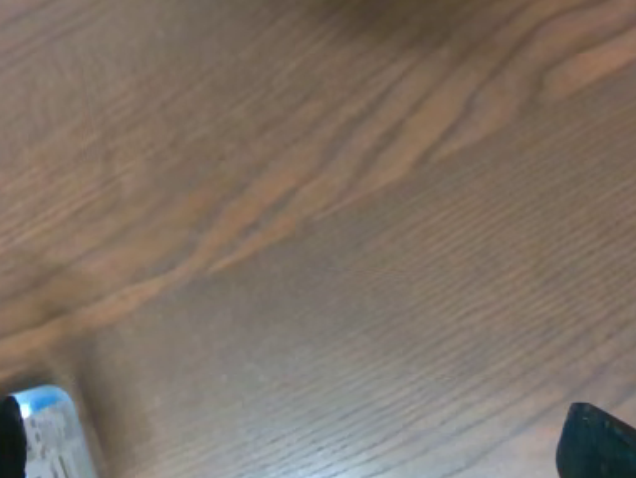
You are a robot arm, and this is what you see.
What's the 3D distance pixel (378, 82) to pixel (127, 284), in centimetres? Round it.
~20 centimetres.

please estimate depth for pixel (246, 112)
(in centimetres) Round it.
~34 centimetres.

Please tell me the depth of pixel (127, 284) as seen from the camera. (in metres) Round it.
~0.34 metres.

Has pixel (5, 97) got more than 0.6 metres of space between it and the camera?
No.

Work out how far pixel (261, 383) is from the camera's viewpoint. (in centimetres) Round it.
~33 centimetres.

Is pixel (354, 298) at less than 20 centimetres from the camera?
No.

